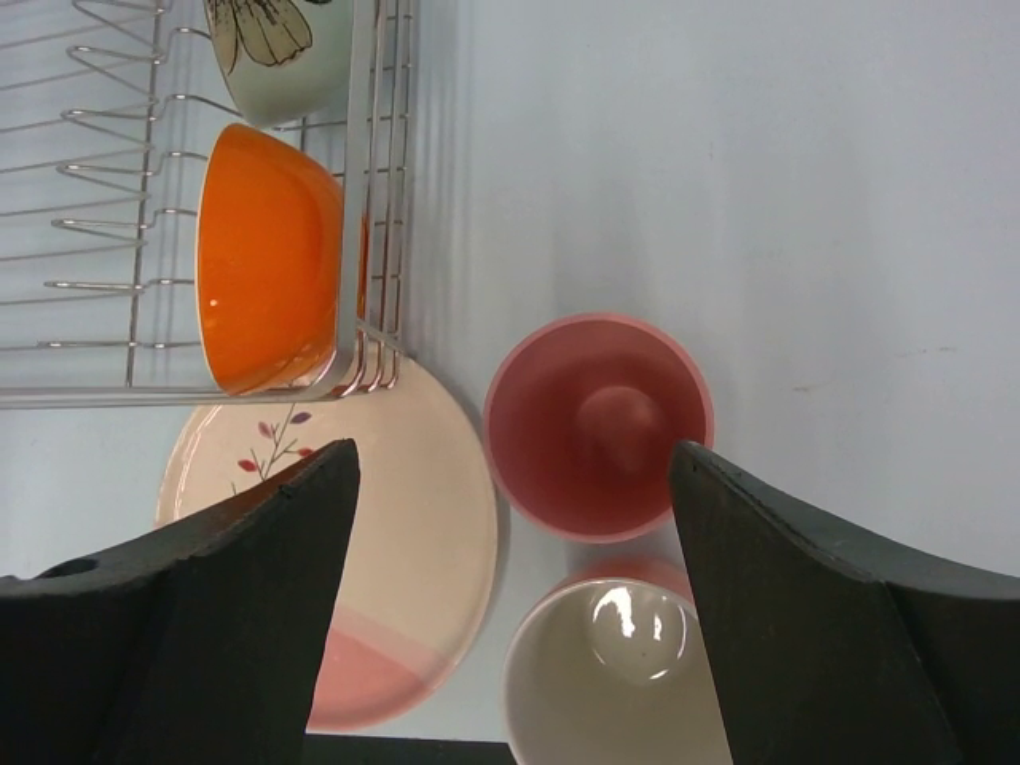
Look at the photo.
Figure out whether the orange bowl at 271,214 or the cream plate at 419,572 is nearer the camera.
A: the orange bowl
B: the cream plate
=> A: the orange bowl
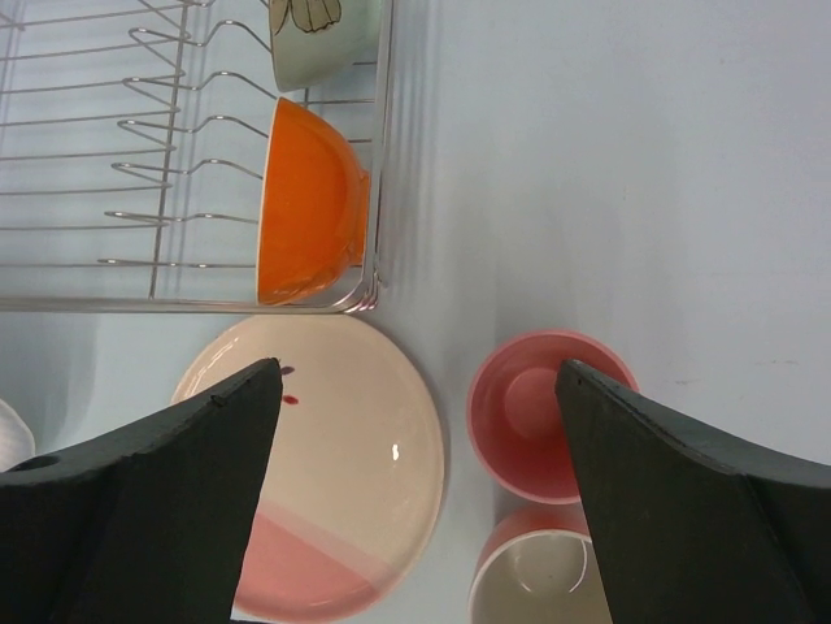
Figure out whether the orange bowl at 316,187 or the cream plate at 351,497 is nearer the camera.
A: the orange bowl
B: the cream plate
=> A: the orange bowl
